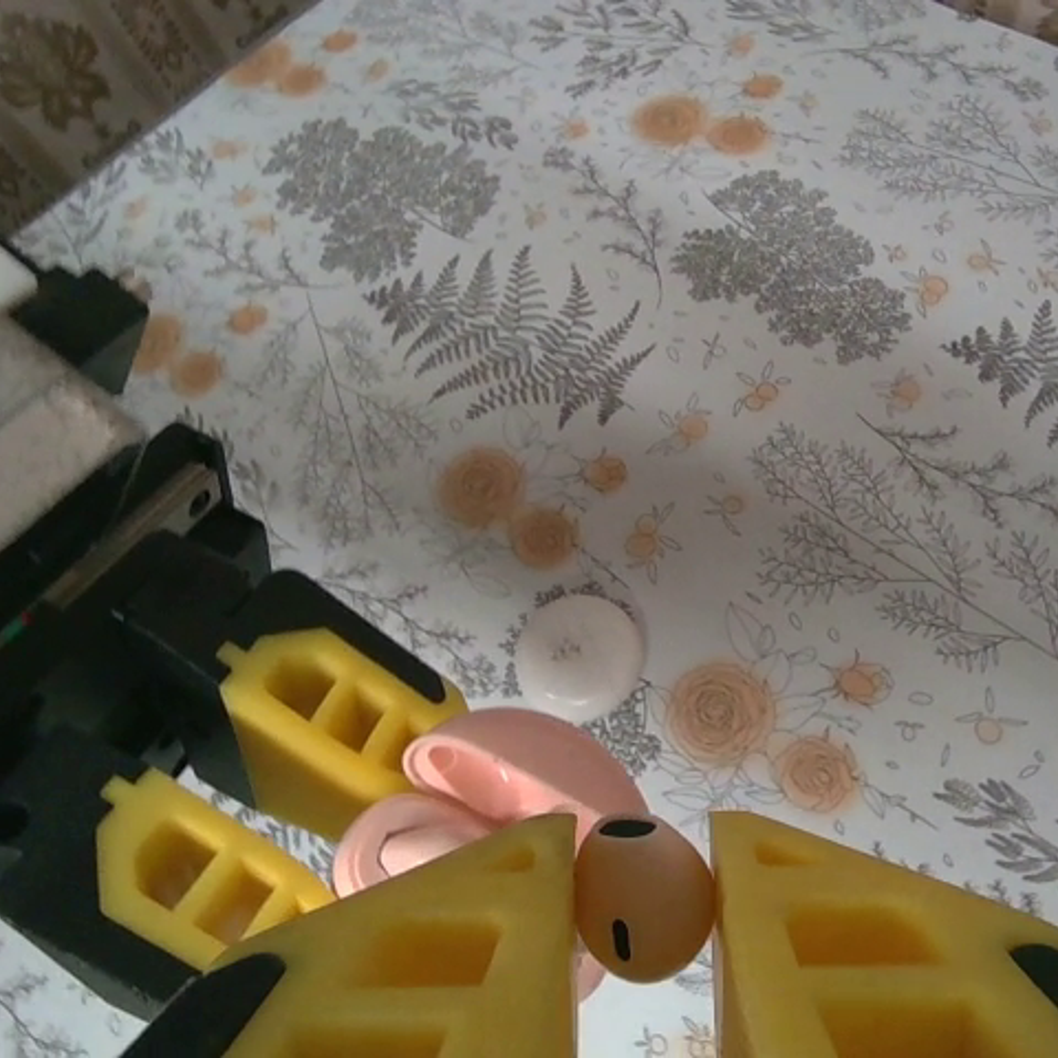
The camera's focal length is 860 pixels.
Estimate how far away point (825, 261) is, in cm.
41.6
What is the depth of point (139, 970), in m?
0.118
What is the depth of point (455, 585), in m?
0.369
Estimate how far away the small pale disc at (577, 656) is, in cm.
33.6
